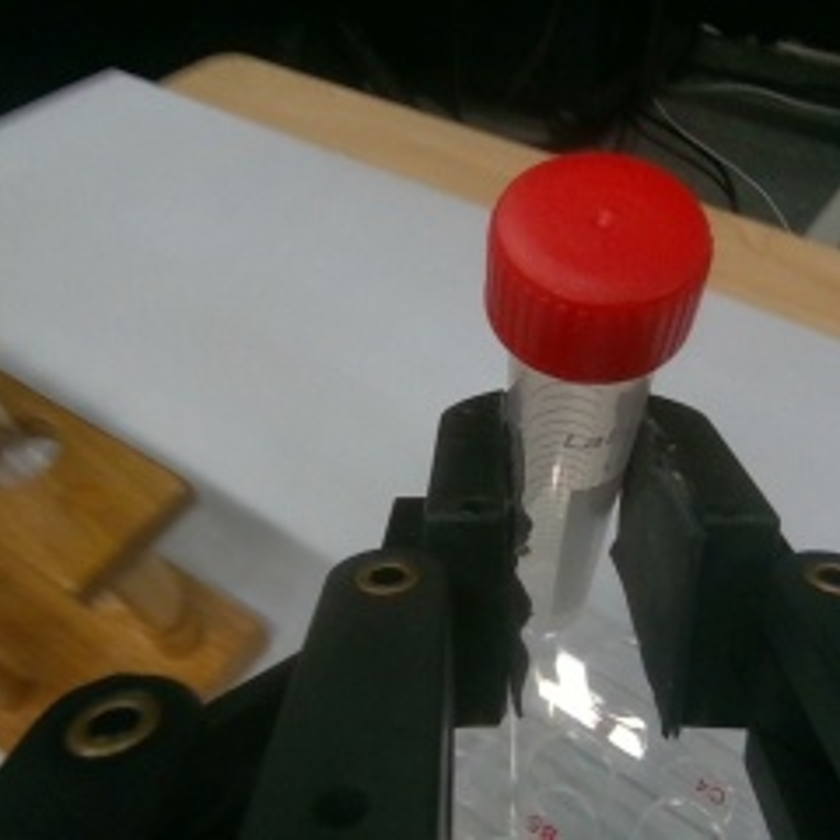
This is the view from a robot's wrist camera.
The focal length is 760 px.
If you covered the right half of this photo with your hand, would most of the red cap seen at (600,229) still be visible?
no
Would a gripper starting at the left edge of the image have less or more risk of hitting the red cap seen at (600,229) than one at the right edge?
less
